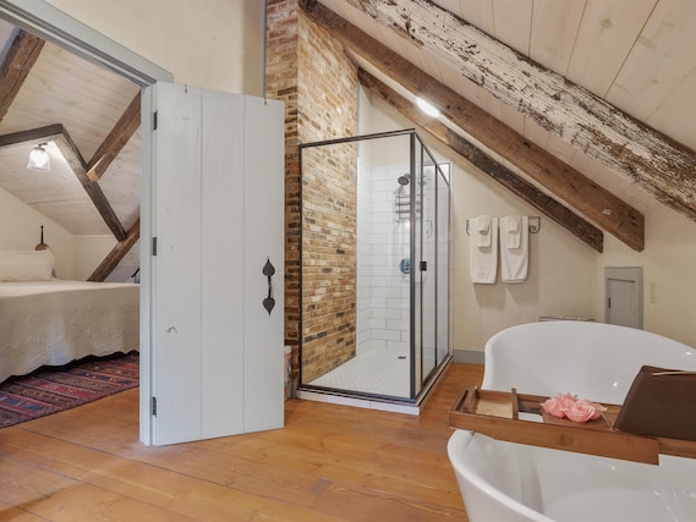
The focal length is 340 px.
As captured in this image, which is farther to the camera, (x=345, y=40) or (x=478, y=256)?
(x=478, y=256)

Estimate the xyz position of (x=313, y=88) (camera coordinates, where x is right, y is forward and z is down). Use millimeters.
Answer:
(-282, 2874, -1436)

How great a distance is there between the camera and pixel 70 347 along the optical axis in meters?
3.26

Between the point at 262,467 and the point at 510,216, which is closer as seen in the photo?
the point at 262,467

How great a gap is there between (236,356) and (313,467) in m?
0.75

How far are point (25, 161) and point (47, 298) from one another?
78.0 inches

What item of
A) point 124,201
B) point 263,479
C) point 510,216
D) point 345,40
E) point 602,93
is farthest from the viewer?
point 124,201

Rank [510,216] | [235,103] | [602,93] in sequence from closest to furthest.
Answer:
[602,93], [235,103], [510,216]

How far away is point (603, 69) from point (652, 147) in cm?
38

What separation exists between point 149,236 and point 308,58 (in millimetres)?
1904

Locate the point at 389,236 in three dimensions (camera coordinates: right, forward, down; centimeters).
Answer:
(43, 350, -25)

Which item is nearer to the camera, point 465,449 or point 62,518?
point 465,449

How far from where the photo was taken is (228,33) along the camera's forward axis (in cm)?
254

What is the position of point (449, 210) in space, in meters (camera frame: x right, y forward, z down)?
(1.07, 3.60, -0.53)

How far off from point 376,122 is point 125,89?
101 inches

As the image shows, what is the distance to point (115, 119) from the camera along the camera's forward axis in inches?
145

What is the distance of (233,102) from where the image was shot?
204 cm

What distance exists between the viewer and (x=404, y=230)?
3149 mm

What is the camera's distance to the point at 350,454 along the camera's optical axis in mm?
1825

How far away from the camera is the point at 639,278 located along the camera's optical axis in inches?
88.2

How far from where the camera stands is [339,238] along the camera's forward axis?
3.27m

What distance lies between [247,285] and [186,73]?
4.66ft

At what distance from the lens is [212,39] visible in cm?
242
